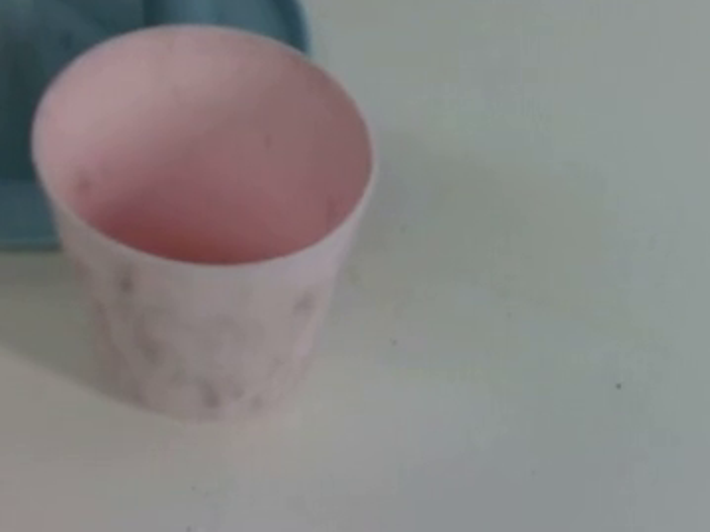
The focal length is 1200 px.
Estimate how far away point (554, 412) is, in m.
0.367
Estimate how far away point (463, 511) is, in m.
0.340
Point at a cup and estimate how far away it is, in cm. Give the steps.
Pixel: (206, 167)
Edge pixels: (160, 28), (287, 394)
Apparent size = √((287 − 160)² + (394 − 28)²) = 387 px
Physical size ≈ 10.3 cm
Depth = focal length × physical size / apparent size = 1200 × 10.3 / 387 = 31.9 cm
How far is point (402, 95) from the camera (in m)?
0.431
